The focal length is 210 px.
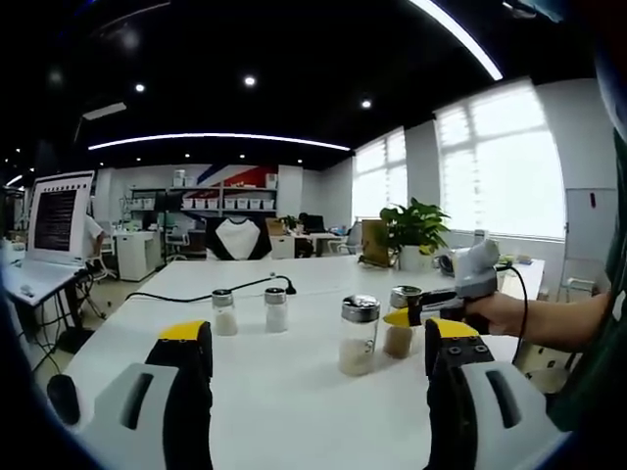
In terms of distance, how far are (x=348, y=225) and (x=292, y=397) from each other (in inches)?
177.23

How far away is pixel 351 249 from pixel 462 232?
1.555 m

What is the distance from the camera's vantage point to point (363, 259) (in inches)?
42.55

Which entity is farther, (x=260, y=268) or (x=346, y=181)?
(x=346, y=181)

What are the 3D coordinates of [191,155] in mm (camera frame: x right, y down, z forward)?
(-3316, -1991, 4268)

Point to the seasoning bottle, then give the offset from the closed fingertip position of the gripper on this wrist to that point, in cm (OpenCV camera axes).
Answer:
[397,343], offset (13.1, 13.5, 16.9)

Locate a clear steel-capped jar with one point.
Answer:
[358,335]

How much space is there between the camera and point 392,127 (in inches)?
121.44

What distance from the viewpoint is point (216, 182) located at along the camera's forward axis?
15.505 feet

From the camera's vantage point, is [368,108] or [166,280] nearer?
[166,280]

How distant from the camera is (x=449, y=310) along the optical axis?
0.220m

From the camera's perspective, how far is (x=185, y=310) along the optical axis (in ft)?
1.355

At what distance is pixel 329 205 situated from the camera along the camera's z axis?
215.27 inches

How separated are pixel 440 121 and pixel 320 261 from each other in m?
2.632

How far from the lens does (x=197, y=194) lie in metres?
4.393

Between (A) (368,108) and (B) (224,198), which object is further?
(B) (224,198)

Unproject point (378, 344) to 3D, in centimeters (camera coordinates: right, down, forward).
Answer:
(11.1, 21.3, 34.1)

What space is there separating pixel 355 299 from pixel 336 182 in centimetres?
507.5

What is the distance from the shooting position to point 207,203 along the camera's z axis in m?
4.458
